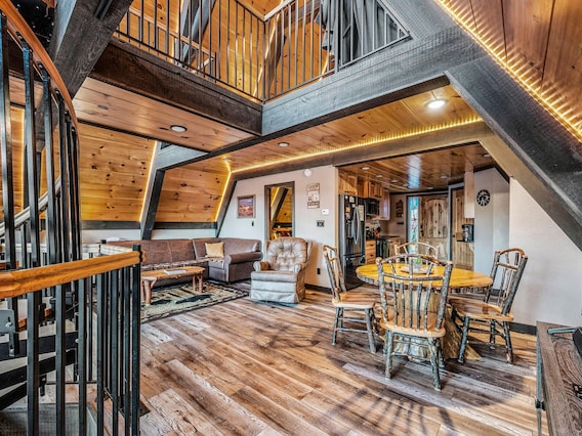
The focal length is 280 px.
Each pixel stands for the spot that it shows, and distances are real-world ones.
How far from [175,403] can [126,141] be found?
3.85 meters

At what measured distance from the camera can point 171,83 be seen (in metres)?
2.31

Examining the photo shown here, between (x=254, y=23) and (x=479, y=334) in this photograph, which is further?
(x=254, y=23)

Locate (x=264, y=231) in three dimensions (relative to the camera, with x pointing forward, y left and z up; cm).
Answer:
(588, 55, -29)

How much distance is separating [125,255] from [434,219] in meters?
8.52

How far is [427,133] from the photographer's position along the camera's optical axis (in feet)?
11.7

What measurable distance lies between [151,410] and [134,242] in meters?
4.29

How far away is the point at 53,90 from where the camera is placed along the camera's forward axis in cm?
137

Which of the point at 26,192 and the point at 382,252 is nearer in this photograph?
the point at 26,192

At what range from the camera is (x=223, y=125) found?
9.44ft

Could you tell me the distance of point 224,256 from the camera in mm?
5866

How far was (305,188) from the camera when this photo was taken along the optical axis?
5138 millimetres

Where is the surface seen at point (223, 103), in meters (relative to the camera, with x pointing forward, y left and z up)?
(2.71, 0.65, 1.10)

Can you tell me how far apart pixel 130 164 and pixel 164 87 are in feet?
9.82

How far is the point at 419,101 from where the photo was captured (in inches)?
106

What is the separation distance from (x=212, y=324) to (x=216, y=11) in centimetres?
481

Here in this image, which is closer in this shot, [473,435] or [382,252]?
[473,435]

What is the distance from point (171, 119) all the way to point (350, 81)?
177 cm

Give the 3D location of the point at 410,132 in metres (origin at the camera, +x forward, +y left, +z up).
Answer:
(3.67, -1.53, 1.10)

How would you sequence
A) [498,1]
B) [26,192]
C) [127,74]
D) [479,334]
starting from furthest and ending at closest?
[479,334] → [26,192] → [127,74] → [498,1]

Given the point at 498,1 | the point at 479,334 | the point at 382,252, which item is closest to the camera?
the point at 498,1

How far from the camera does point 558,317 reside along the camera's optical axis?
2.90 metres

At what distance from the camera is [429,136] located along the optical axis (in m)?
3.55
